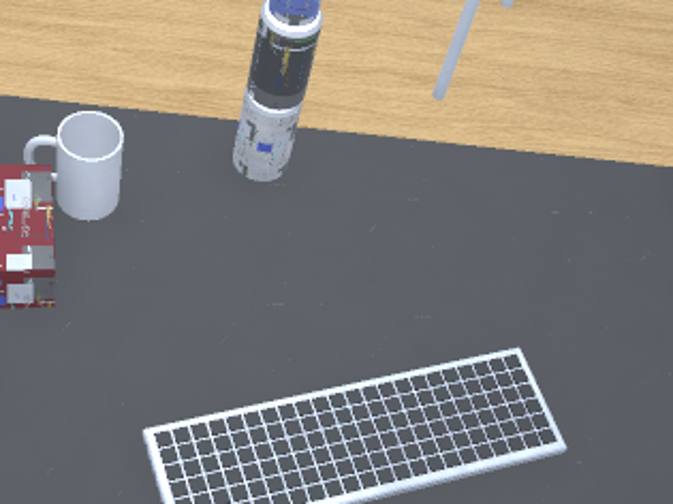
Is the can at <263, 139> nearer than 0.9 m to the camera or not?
No.
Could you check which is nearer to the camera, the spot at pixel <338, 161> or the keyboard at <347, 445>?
The keyboard at <347, 445>.
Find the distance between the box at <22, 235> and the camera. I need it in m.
Approx. 1.36 m.
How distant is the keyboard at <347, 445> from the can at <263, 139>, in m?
Approx. 0.37 m.
